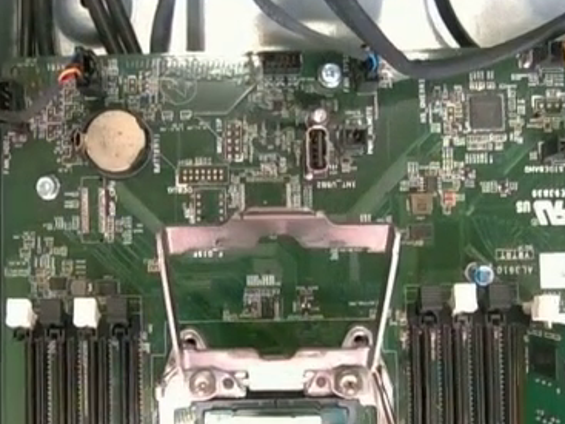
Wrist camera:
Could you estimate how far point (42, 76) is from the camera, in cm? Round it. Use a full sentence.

Point (42, 76) appears at a camera distance of 20 cm.

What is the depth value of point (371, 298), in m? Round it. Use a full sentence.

Point (371, 298) sits 0.20 m from the camera.

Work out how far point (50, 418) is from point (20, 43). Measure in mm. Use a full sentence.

The 3D distance between point (50, 418) and point (20, 43) comes to 129 mm.

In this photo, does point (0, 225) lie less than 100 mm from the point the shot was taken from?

no

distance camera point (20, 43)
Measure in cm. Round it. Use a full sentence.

Seen from the camera, point (20, 43) lies at a depth of 21 cm.

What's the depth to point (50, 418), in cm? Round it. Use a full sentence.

Point (50, 418) appears at a camera distance of 19 cm.

